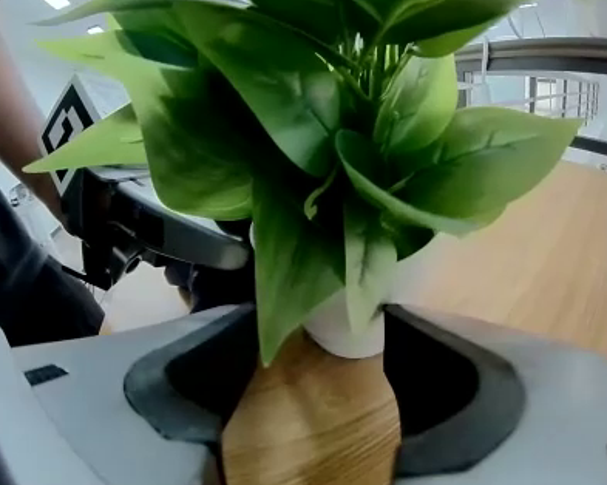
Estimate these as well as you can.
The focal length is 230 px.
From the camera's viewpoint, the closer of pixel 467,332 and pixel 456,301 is pixel 467,332.
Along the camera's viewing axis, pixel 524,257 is 171 mm out.
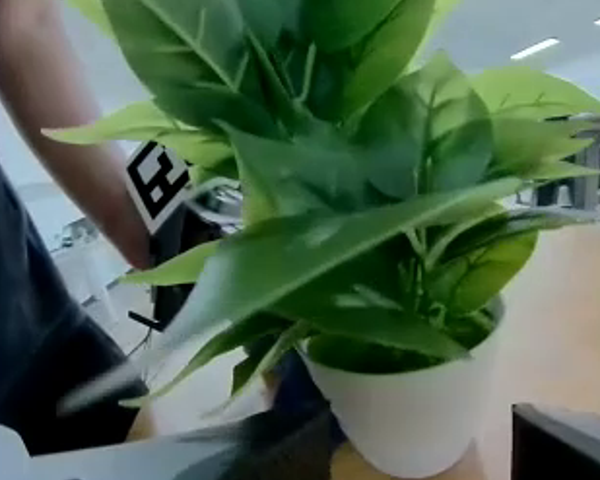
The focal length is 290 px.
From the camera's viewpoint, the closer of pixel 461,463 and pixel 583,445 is pixel 583,445.
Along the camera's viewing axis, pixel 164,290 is 247 mm out.
